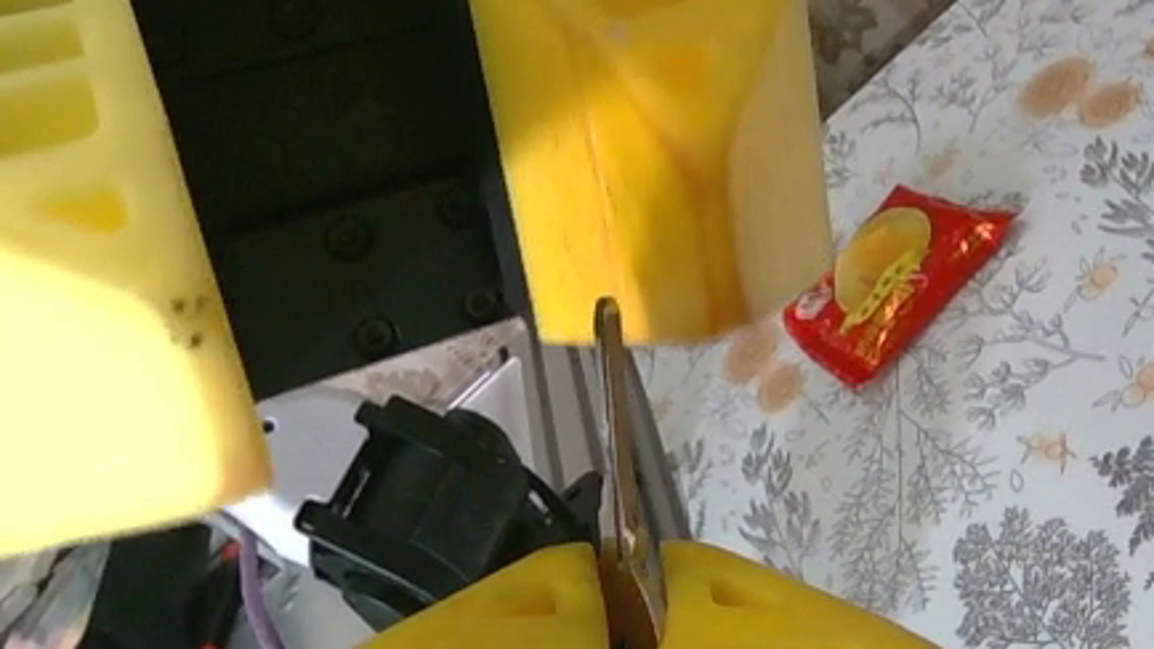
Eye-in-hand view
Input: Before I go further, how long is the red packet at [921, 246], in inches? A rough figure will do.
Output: 4
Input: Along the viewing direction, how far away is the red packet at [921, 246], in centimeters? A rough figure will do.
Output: 48
